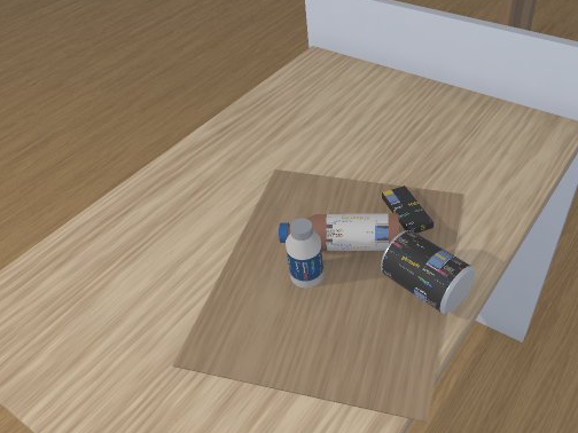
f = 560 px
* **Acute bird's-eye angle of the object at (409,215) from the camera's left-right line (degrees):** 71 deg
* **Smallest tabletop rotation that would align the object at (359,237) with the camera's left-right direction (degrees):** 5 deg
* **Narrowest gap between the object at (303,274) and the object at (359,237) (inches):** 0.4 in
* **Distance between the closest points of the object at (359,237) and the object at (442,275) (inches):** 0.4 in
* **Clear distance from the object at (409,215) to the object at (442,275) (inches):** 1.8 in
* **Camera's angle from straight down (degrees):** 47 deg
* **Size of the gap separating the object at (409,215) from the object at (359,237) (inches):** 0.6 in
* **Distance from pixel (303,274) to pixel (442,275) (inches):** 7.6 in
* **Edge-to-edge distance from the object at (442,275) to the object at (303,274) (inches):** 3.3 in
